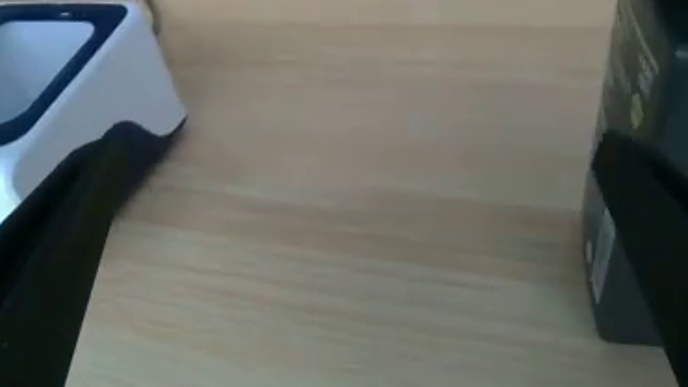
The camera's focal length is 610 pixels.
depth of the point at (308, 10)
Report lengths in mm. Tell me briefly. Answer: Estimated at 404 mm.
How much larger is the depth of the point at (225, 10) than that of the point at (325, 371), in mm? Tell me briefly. Answer: 214 mm behind.
Depth of the point at (13, 89) from the viewer, in mm? Tell me briefly. Answer: Estimated at 245 mm.
Going by depth from the camera, is the point at (165, 69) the nearer one relative to the point at (88, 343)? True or false? Answer: False
What's the length of the vector from the point at (165, 69) to the point at (88, 343), in mm? Tell me briefly. Answer: ~134 mm
Need depth of the point at (312, 276) from the camera. Report lengths in mm. Tell me briefly. Answer: Looks like 238 mm.
What distance separates the point at (13, 89) from the point at (312, 276), in mm? Tell me briefly. Answer: Estimated: 148 mm.
